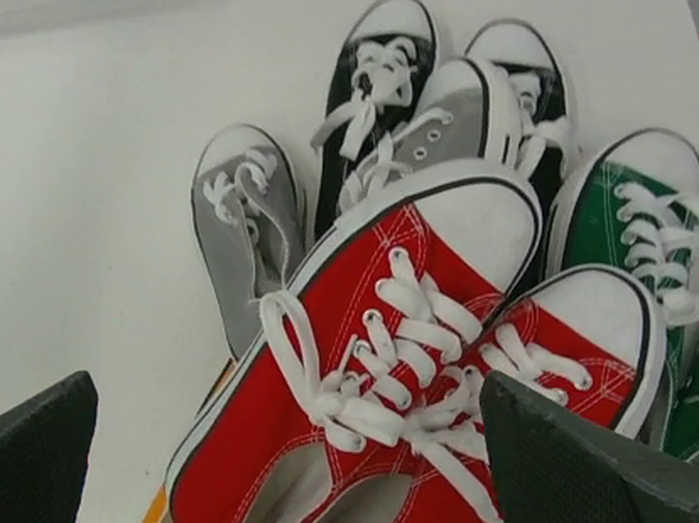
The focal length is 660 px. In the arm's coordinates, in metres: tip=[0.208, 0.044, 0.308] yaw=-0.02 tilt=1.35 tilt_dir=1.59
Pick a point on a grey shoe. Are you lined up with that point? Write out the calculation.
Grey shoe: pixel (245, 193)
Where the gripper would land, going straight down: (358, 515)
Error right in the image ≈ -0.058 m
Error up in the image ≈ 0.189 m
Image right, in the arm's axes = (cos(yaw), sin(yaw)) = (cos(-0.02), sin(-0.02)) = (1.000, -0.020)
Image up, in the arm's axes = (-sin(yaw), cos(yaw)) = (0.020, 1.000)
Move = error right · image right + error up · image up = -0.058 · (1.000, -0.020) + 0.189 · (0.020, 1.000) = (-0.054, 0.190) m
Goal = tip + move = (0.208, 0.044) + (-0.054, 0.190) = (0.154, 0.234) m
Distance to move = √((-0.054)² + 0.190²) = 0.198 m
Lined up (within 0.02 m)? 0.198 ≥ 0.02, so no
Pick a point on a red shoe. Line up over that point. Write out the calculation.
Red shoe: pixel (409, 274)
Where the gripper would land, going straight down: (358, 515)
Error right in the image ≈ 0.033 m
Error up in the image ≈ 0.101 m
Image right, in the arm's axes = (cos(yaw), sin(yaw)) = (cos(-0.02), sin(-0.02)) = (1.000, -0.020)
Image up, in the arm's axes = (-sin(yaw), cos(yaw)) = (0.020, 1.000)
Move = error right · image right + error up · image up = 0.033 · (1.000, -0.020) + 0.101 · (0.020, 1.000) = (0.035, 0.100) m
Goal = tip + move = (0.208, 0.044) + (0.035, 0.100) = (0.243, 0.144) m
Distance to move = √(0.035² + 0.100²) = 0.106 m
Lined up before the move (within 0.02 m)? 0.106 ≥ 0.02, so no
